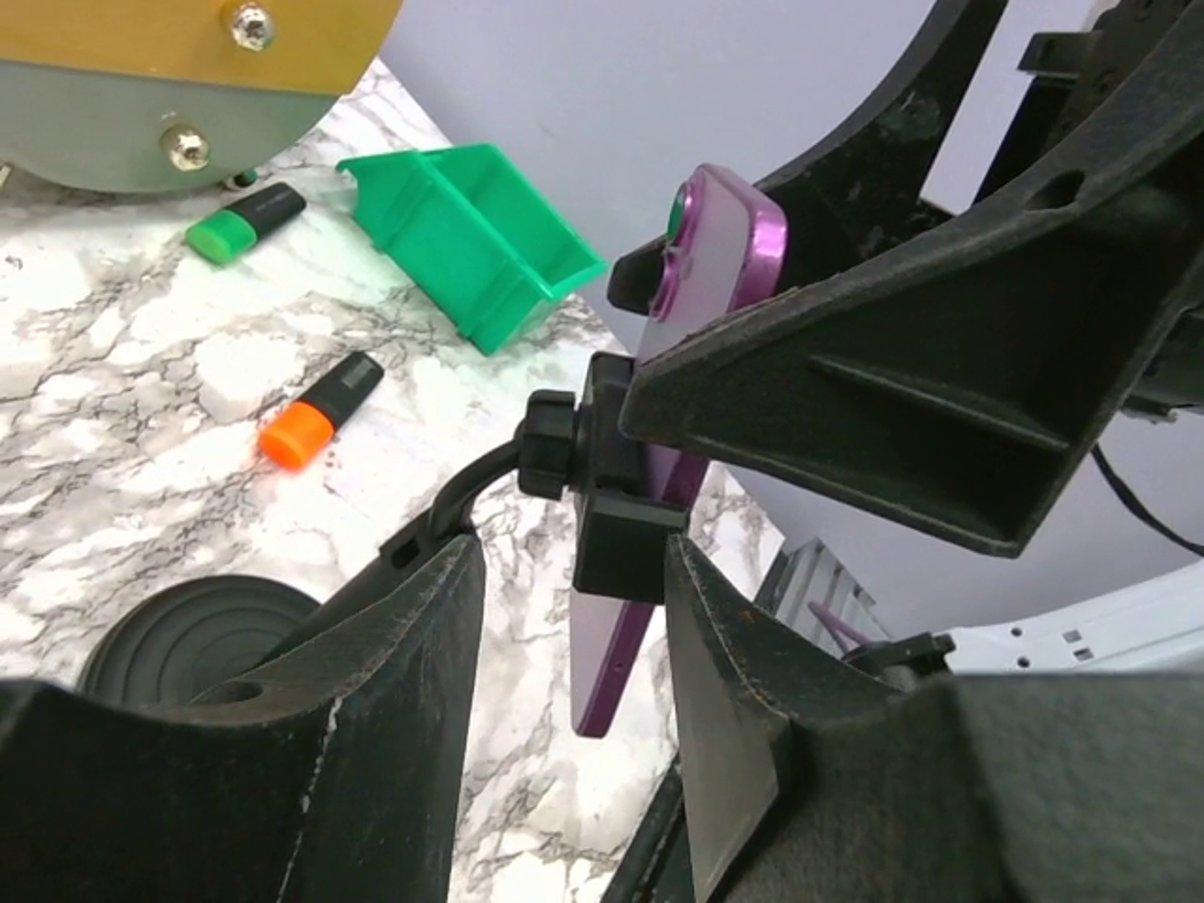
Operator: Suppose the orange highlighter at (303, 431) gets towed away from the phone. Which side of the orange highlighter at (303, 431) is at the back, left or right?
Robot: Right.
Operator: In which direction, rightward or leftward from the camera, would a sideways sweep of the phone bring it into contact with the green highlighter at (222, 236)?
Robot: Leftward.
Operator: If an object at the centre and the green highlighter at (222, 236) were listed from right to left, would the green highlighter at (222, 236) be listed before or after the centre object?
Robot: After.
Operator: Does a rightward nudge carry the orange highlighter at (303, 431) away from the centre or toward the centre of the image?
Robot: Toward the centre.
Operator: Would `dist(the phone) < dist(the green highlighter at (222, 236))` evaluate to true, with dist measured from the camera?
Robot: Yes.
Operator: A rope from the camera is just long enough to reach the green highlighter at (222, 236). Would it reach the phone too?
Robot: Yes.
